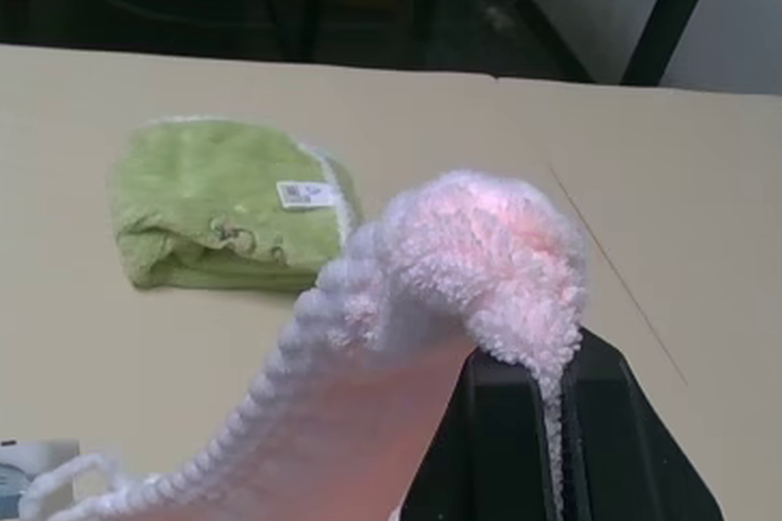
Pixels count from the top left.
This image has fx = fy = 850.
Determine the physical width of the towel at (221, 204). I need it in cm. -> 14.6 centimeters.
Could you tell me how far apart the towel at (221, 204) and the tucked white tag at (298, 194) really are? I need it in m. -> 0.051 meters.
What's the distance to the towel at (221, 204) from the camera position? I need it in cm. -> 50.5 centimeters.
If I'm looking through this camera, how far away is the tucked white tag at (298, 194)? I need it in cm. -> 53.5 centimeters.
